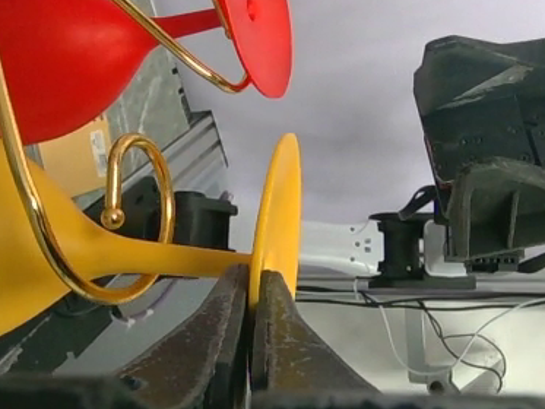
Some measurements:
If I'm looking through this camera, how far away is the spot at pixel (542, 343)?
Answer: 94.1 centimeters
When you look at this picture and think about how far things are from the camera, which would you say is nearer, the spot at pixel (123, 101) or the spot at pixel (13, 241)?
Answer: The spot at pixel (13, 241)
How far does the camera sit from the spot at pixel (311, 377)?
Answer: 8.1 centimeters
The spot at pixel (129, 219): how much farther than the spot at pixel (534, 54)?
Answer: 34.9 centimeters
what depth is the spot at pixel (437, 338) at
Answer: 93.1 centimeters
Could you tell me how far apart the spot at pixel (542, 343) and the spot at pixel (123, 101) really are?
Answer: 76.7 centimeters
